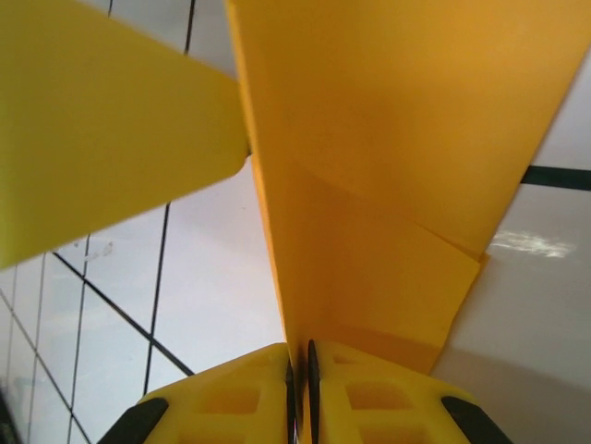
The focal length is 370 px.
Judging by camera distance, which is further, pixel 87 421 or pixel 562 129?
pixel 87 421

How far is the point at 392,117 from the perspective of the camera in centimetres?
9.3

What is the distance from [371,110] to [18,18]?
78mm

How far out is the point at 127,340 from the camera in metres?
0.202

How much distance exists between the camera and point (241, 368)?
7.5 centimetres

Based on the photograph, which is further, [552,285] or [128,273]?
[128,273]

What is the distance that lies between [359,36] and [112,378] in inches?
8.83

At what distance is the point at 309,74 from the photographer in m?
0.106

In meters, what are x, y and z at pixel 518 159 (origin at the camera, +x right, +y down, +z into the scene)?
(0.048, -0.014, 0.077)

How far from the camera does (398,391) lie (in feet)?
0.225

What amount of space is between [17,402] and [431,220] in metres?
0.467

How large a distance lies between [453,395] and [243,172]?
10.2 centimetres

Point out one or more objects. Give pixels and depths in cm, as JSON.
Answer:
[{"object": "folded paper sheet", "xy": [398, 121], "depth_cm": 9.2}]

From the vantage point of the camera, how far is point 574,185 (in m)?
0.071

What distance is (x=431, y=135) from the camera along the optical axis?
8.7 cm

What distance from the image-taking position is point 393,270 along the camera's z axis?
0.094 meters

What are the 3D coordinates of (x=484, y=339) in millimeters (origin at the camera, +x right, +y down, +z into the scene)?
(43, 25, 81)

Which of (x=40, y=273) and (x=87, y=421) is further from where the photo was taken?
(x=40, y=273)
